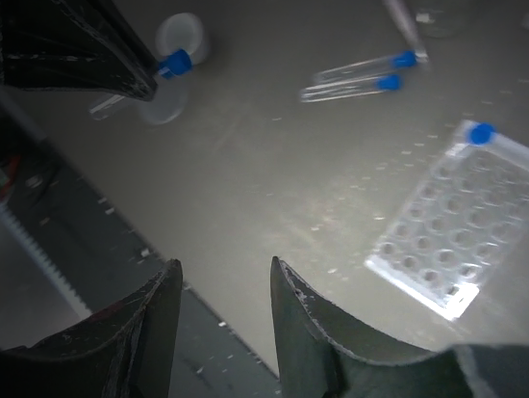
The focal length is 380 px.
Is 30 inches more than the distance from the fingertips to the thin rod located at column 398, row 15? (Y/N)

Y

